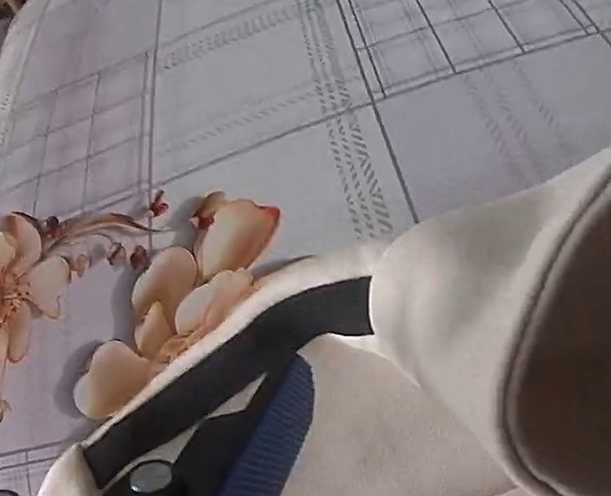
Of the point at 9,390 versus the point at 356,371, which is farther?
the point at 9,390

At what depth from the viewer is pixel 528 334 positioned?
0.082 meters

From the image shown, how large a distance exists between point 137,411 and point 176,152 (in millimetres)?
119

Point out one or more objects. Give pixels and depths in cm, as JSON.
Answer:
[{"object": "bed", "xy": [482, 7], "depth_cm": 23.4}]

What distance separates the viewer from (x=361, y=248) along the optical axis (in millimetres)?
187

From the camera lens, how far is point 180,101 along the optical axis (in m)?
0.264

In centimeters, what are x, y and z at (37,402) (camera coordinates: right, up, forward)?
(-10.7, -5.8, 20.4)

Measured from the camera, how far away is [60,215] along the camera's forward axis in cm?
25.0

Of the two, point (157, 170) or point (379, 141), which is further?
point (157, 170)

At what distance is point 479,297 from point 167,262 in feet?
0.490

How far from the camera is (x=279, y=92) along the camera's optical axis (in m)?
0.244

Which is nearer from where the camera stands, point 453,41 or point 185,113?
point 453,41

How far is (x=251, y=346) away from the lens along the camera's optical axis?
169 millimetres

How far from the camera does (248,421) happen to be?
97 millimetres

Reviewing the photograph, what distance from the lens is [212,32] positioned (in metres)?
0.285

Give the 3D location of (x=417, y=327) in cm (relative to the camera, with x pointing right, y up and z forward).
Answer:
(2.0, -1.4, 10.2)

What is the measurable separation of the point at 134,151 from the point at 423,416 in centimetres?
17.5

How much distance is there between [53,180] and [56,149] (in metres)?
0.021
